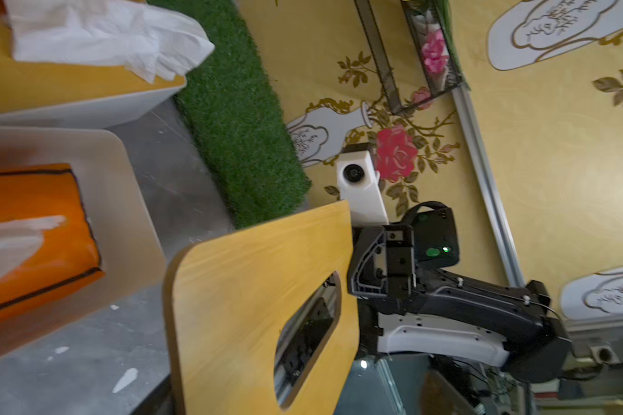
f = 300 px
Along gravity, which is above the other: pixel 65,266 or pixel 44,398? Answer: It's pixel 65,266.
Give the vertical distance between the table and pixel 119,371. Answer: It's 0.0 cm up.
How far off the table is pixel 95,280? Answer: It's 6.8 cm up.
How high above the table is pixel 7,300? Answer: Its height is 7.6 cm.
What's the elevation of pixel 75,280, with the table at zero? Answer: It's 7.3 cm up.
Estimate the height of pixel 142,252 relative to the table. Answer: It's 8.4 cm up.
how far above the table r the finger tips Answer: The drop is 26.8 cm.
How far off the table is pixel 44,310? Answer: Its height is 6.4 cm.
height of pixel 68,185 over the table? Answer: Its height is 7.9 cm.
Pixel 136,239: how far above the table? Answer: Its height is 8.3 cm.
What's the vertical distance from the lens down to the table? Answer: The camera is at 32.7 cm.
